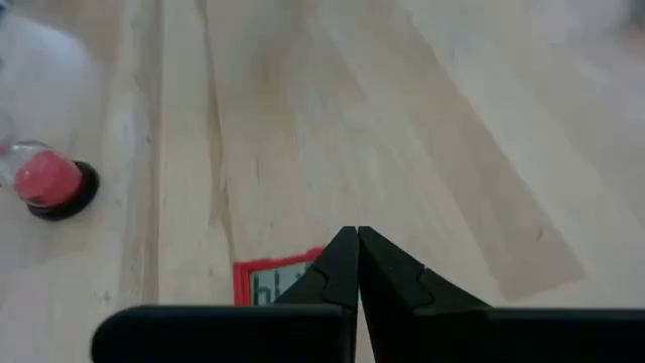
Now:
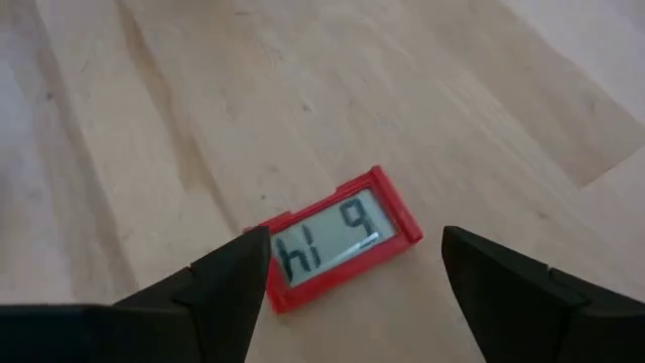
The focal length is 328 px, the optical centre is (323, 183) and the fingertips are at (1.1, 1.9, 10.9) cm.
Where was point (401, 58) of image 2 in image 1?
[394, 165]
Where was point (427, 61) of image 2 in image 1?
[414, 171]
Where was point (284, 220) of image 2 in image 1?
[265, 263]
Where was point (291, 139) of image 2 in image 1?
[292, 206]
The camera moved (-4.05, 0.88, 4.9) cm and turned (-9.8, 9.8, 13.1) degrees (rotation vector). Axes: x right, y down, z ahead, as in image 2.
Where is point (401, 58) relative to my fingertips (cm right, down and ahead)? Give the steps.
In image 1: (394, 165)
Lens distortion: small
Without the rotation = (394, 165) rotated by (9.8, -9.8, -13.1) degrees = (326, 99)
Parallax in x = 326 - 401 = -75 px
Pixels from centre = 326 - 323 = 3 px
Depth = (focal length × move right - pixels from centre × move ahead) / parallax = (328 × (-4.05) - 3 × 4.9) / (-75) = (-1328.4 - 14.7) / (-75) = -1343.1 / (-75) = 17.9 cm
Right of the camera = (x - centre x) × depth / focal length = (401 - 323) × 17.9 / 328 = 4.3 cm
Down from the camera = (y - centre y) × depth / focal length = (58 - 183) × 17.9 / 328 = -6.8 cm
From the fingertips = (right, down, depth) - fingertips = (4.3, -6.8, 17.9) - (1.1, 1.9, 10.9) = (3.2, -8.7, 7.0) cm
Between the fingers? no
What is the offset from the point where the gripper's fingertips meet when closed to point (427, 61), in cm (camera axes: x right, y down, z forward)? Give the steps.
In image 1: (414, 171)
Lens distortion: small
Without the rotation = (414, 171) rotated by (9.8, -9.8, -13.1) degrees = (346, 101)
Parallax in x = 346 - 427 = -81 px
Pixels from centre = 346 - 323 = 23 px
Depth = (focal length × move right - pixels from centre × move ahead) / parallax = (328 × (-4.05) - 23 × 4.9) / (-81) = (-1328.4 - 112.7) / (-81) = -1441.1 / (-81) = 17.8 cm
Right of the camera = (x - centre x) × depth / focal length = (427 - 323) × 17.8 / 328 = 5.6 cm
Down from the camera = (y - centre y) × depth / focal length = (61 - 183) × 17.8 / 328 = -6.6 cm
From the fingertips = (right, down, depth) - fingertips = (5.6, -6.6, 17.8) - (1.1, 1.9, 10.9) = (4.5, -8.5, 6.9) cm
Between the fingers? no
